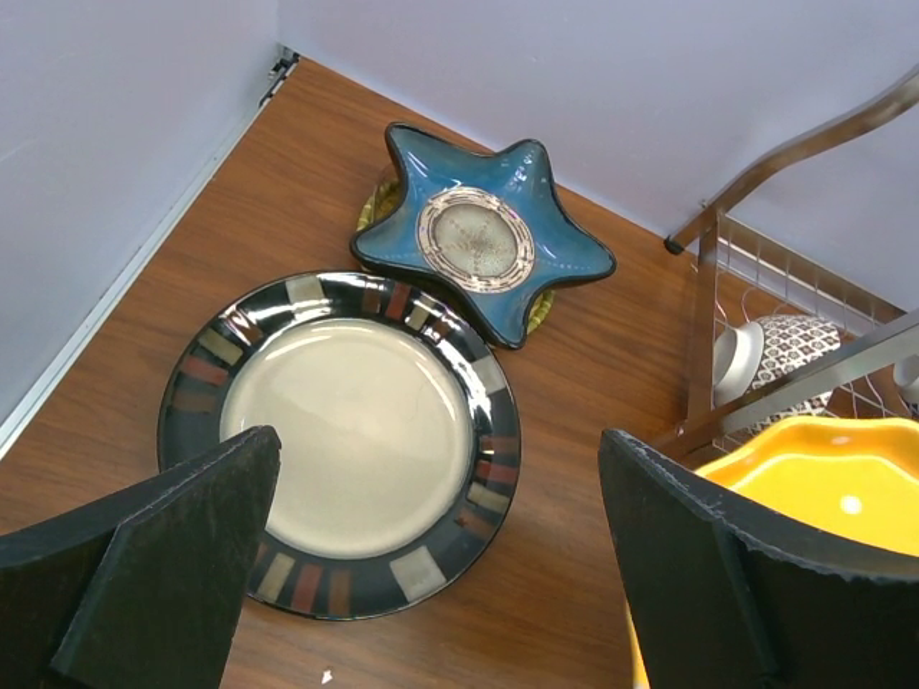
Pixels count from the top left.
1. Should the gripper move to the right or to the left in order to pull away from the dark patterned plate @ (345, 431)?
Right.
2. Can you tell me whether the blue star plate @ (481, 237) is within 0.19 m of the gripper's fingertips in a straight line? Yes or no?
No.
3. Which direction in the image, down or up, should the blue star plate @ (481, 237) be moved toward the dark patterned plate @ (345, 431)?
Down.
